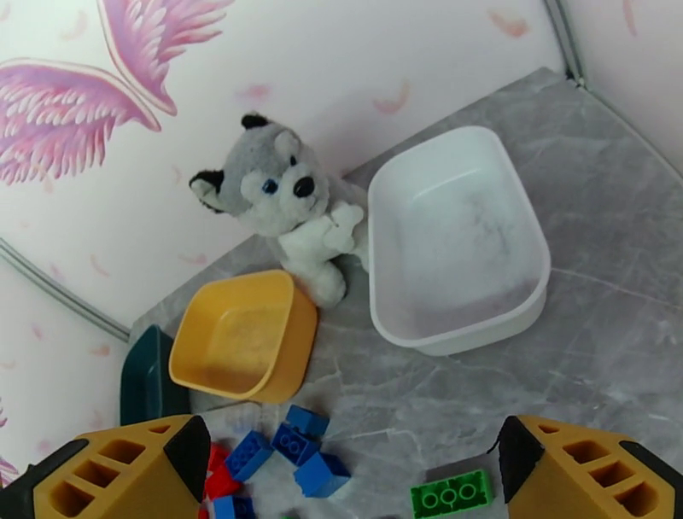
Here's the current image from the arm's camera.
### In Hebrew reading order, which of the plush or the small green brick at 464,492 would be read last?
(A) the plush (B) the small green brick
A

### Starting at the plush and applying the offset to the small green brick at 464,492 twice, on which side of the small green brick at 464,492 do you land, left or right?
(A) right (B) left
A

